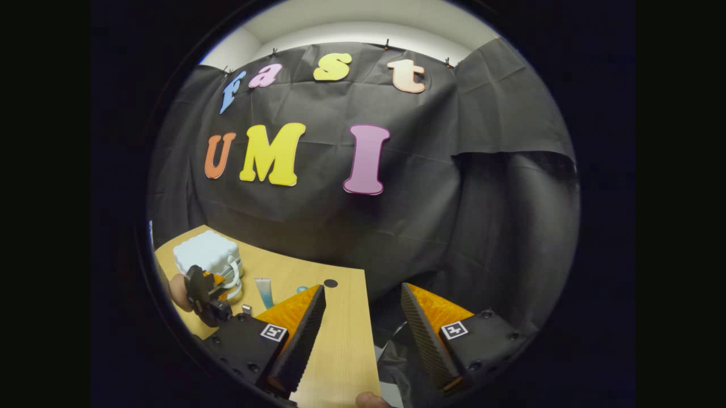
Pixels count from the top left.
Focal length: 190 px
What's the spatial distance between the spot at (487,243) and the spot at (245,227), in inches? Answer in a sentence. The distance of the spot at (487,243) from the spot at (245,227) is about 43.6 in.
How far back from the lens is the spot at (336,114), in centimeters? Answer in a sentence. In camera coordinates, the spot at (336,114) has a depth of 67.6 cm.
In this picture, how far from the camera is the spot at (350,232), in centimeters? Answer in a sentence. From the viewpoint of this photo, the spot at (350,232) is 75.2 cm away.
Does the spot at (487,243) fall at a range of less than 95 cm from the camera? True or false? true
